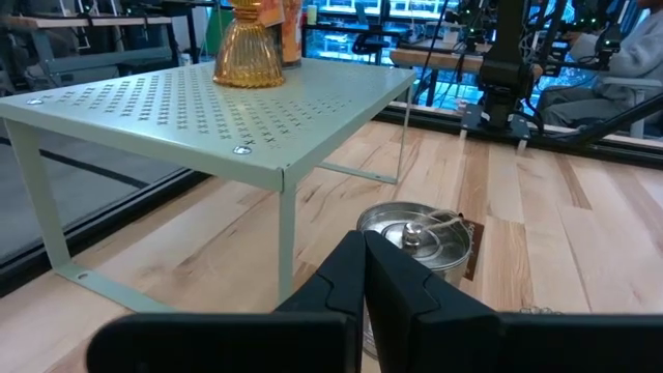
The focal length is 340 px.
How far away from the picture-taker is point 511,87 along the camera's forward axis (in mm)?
606

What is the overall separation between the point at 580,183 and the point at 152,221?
1.937 ft

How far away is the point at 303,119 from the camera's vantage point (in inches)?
8.53

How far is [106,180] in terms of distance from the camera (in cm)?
220.0

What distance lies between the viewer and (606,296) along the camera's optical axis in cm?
30.0

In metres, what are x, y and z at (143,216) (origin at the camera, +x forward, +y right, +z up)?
(0.373, -0.213, -0.030)

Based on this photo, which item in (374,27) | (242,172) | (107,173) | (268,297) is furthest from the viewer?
(374,27)

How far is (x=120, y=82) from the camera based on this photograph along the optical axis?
281 millimetres

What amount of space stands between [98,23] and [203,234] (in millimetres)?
2936

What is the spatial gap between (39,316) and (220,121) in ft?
0.693

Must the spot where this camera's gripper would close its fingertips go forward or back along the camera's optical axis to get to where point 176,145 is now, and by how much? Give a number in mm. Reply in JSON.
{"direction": "forward", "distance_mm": 54}

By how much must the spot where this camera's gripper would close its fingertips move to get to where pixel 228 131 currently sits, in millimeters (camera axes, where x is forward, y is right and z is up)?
(79, -69, 52)

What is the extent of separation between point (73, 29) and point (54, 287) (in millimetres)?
3201

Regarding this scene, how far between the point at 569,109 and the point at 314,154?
2290 millimetres

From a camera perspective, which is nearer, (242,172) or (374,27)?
(242,172)

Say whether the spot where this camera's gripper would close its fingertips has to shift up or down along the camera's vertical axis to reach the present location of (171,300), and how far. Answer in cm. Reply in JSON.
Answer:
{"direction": "down", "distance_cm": 7.2}

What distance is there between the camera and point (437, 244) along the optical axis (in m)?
0.217

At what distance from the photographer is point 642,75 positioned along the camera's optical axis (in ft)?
5.585

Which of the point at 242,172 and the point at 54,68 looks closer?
the point at 242,172

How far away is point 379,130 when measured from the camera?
675 millimetres

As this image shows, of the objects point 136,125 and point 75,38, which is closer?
point 136,125

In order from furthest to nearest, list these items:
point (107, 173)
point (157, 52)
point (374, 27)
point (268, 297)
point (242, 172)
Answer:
1. point (374, 27)
2. point (157, 52)
3. point (107, 173)
4. point (268, 297)
5. point (242, 172)

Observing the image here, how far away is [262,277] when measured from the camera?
11.87 inches

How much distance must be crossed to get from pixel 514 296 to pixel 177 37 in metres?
3.772

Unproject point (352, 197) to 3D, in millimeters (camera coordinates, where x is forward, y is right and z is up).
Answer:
(434, 25, -10)

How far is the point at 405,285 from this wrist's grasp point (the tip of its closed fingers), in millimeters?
41

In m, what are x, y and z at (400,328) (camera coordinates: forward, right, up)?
(0.067, 0.013, -0.028)
